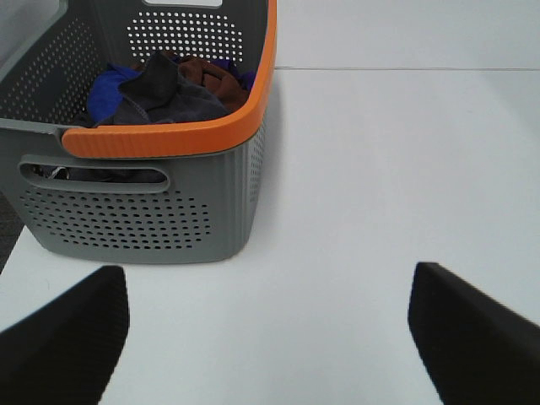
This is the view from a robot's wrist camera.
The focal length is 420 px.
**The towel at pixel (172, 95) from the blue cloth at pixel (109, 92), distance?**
Around 9.8 centimetres

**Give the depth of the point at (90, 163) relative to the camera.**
Around 31.9 centimetres

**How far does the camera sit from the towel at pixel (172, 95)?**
Around 50.7 centimetres

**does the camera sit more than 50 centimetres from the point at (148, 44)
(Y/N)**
Y

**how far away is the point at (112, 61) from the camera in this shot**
Around 63.3 centimetres

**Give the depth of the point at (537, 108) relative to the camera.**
Around 66.6 centimetres

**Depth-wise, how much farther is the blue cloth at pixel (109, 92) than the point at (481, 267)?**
Around 9.1 centimetres

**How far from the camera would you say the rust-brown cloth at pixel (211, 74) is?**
Around 59.2 centimetres

